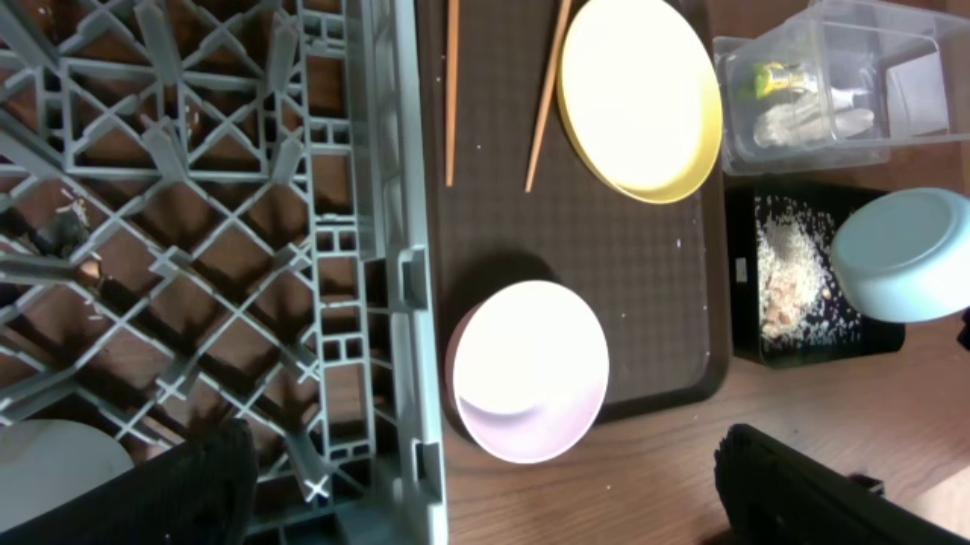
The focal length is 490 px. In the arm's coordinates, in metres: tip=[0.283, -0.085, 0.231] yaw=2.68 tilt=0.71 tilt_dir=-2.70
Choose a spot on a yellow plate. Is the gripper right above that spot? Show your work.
Yellow plate: at (638, 80)
Spot straight below the gripper: (309, 356)
Error right in the picture ≈ 0.265 m
Error up in the picture ≈ 0.232 m
Picture right, in the arm's axes = (cos(yaw), sin(yaw)) = (cos(2.68), sin(2.68)) = (-0.895, 0.445)
Picture up, in the arm's axes = (-sin(yaw), cos(yaw)) = (-0.445, -0.895)
Move = error right × picture right + error up × picture up = 0.265 × (-0.895, 0.445) + 0.232 × (-0.445, -0.895) = (-0.340, -0.090) m
Goal = tip + move = (0.283, -0.085) + (-0.340, -0.090) = (-0.057, -0.175) m
Distance to move = √((-0.340)² + (-0.090)²) = 0.352 m
Lined up (within 0.02 m)? 0.352 ≥ 0.02, so no
